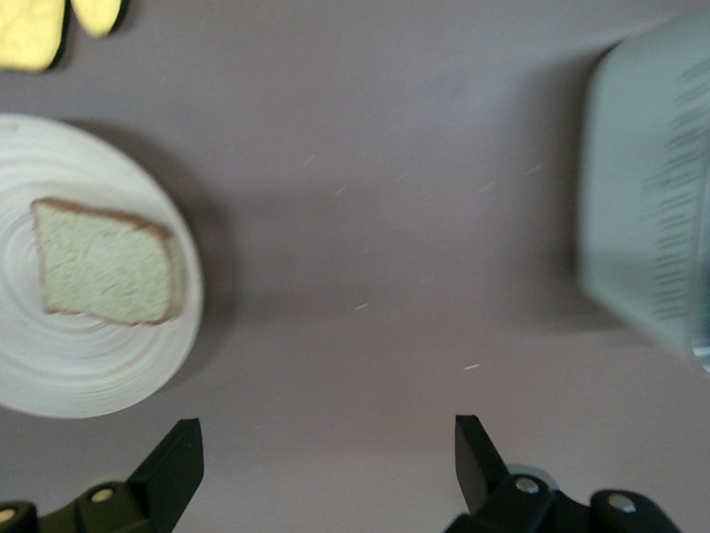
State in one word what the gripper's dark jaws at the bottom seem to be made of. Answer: plastic
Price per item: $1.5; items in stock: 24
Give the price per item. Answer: $1.5
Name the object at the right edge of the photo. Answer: a pale green toaster
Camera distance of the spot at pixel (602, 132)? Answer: about 37cm
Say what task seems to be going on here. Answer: making toast
